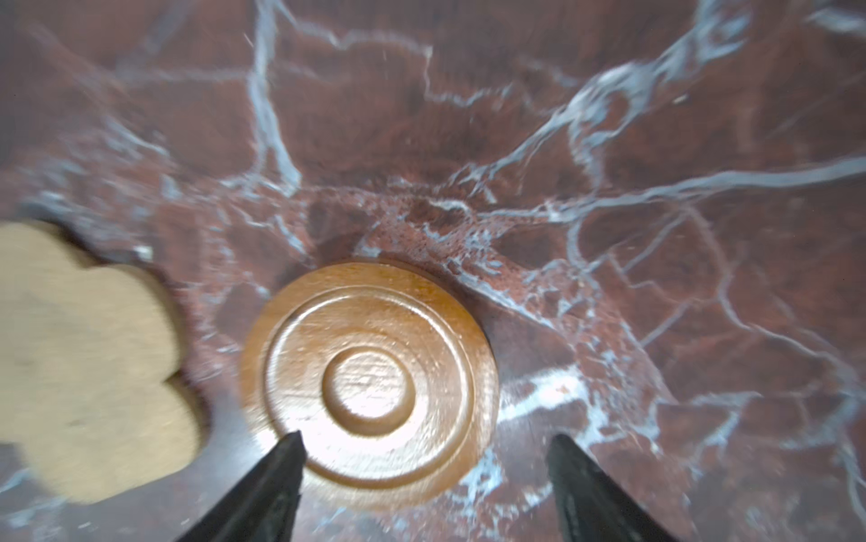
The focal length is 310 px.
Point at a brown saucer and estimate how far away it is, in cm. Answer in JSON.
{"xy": [368, 367], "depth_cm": 12.7}
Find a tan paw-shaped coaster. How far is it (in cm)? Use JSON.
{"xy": [103, 427], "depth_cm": 14.1}
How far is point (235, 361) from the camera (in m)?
0.139
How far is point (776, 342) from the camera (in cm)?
13.0
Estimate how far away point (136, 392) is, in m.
0.136
